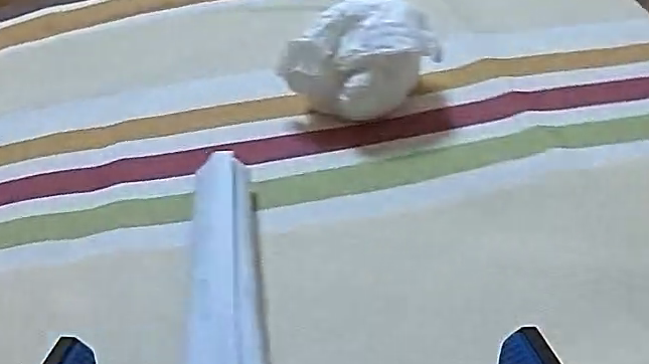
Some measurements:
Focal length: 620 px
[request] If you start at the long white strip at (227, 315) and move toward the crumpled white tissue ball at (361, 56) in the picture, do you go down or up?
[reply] up
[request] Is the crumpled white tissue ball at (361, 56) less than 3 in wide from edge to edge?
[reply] yes
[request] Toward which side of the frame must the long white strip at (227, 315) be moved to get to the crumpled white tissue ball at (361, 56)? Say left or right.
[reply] right
